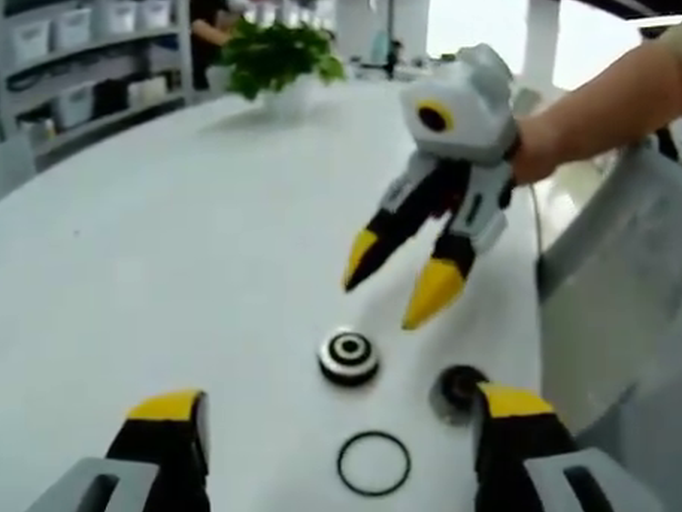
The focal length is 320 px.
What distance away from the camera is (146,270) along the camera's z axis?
300mm

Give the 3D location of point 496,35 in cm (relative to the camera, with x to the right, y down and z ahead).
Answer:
(235.3, -327.1, 347.4)

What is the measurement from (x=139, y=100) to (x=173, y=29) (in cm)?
60.5

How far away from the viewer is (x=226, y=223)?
378 millimetres

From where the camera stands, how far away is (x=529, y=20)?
3.128 meters

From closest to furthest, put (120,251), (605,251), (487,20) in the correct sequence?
1. (605,251)
2. (120,251)
3. (487,20)

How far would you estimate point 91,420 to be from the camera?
16.0 centimetres

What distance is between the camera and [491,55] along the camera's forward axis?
6.33 inches

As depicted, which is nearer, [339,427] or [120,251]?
[339,427]

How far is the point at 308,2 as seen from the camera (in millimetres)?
3117

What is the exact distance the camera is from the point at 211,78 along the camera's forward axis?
3.833ft

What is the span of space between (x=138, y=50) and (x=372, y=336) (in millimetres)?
2900

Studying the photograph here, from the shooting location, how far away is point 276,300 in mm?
276

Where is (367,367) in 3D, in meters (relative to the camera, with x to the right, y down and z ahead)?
(0.018, 0.075, 0.204)

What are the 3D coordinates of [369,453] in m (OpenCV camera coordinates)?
(0.018, 0.123, 0.170)

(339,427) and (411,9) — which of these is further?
(411,9)

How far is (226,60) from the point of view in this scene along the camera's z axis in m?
0.690

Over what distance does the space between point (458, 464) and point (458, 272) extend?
12.6cm

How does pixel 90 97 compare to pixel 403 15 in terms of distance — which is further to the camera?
pixel 403 15

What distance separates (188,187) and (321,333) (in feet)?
1.194

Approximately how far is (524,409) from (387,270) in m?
0.235

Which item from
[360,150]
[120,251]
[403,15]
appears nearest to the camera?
[120,251]

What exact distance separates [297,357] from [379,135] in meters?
0.604
